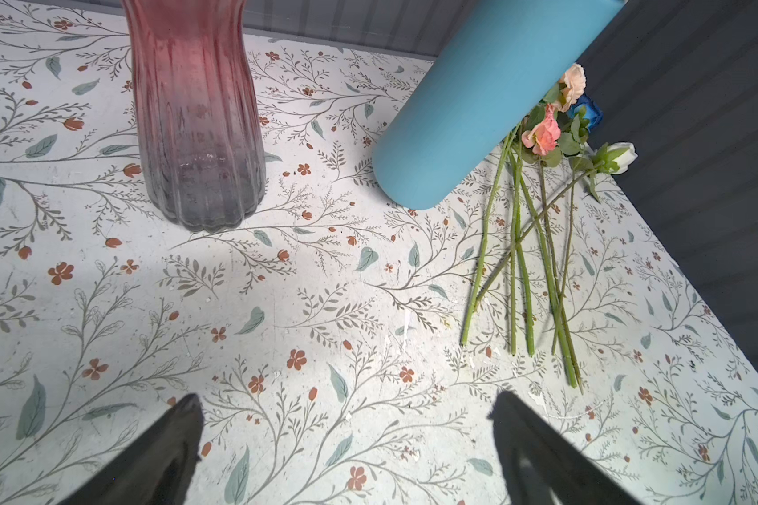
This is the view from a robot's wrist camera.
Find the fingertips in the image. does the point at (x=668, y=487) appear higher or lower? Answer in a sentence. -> In the image, the point at (x=668, y=487) appears lower than the fingertips.
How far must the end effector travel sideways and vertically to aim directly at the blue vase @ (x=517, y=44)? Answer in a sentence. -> Adjust 115mm to the right and 106mm up.
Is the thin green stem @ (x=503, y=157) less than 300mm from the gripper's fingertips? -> No.
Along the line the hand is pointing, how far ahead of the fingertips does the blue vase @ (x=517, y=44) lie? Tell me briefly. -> About 173mm, forward only.
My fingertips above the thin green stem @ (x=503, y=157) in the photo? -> No.
